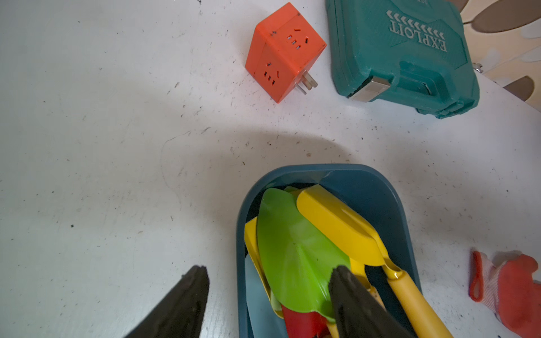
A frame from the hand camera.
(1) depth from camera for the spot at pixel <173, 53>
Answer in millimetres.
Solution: 210 millimetres
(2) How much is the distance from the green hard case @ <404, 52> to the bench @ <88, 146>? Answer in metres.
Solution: 0.384 metres
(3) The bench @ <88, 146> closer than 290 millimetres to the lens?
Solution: yes
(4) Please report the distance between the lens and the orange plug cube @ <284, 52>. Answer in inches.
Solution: 7.3 inches
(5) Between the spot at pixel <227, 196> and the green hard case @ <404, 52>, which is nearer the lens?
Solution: the spot at pixel <227, 196>
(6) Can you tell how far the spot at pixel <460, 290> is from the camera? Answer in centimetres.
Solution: 27.7 centimetres
